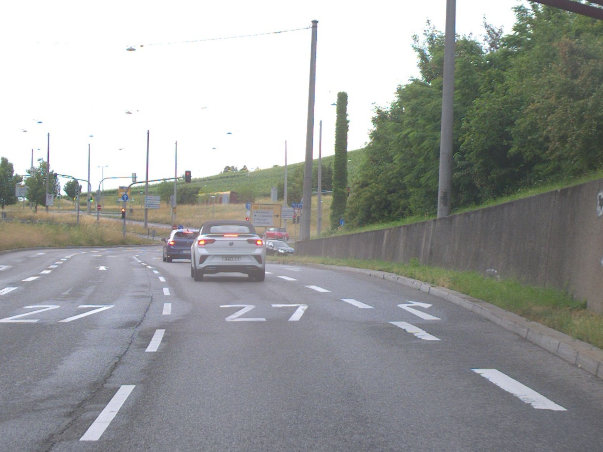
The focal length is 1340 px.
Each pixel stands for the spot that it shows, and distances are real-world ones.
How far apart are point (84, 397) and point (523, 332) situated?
7.83 m

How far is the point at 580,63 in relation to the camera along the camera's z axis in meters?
28.5

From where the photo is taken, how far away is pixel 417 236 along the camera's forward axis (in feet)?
136

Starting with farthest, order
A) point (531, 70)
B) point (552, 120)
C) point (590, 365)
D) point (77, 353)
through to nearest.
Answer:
1. point (531, 70)
2. point (552, 120)
3. point (77, 353)
4. point (590, 365)

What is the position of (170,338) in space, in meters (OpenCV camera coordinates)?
(-1.63, 1.39, 16.75)

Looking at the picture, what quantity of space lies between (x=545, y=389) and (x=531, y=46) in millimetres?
28588

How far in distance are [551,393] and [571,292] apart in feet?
32.1

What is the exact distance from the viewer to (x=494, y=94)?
3866 cm

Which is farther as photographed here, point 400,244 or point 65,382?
point 400,244

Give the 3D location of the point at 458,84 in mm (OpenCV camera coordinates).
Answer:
(4310, -3863, 36895)

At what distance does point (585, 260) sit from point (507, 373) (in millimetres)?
8520

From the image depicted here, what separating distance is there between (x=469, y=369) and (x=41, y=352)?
4779 millimetres

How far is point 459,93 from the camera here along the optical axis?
3686 cm

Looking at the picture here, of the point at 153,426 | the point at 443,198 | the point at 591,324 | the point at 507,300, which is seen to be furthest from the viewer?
the point at 443,198

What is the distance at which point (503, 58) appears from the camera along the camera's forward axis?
3929 cm

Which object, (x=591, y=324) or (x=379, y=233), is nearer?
(x=591, y=324)

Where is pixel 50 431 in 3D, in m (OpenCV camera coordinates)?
(-1.79, 1.45, 9.60)

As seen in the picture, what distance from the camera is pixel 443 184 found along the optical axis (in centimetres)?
4179

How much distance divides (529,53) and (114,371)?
1115 inches

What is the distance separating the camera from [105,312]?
835 inches

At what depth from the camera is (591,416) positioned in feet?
33.6

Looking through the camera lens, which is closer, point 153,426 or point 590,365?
point 153,426

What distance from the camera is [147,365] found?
1361cm
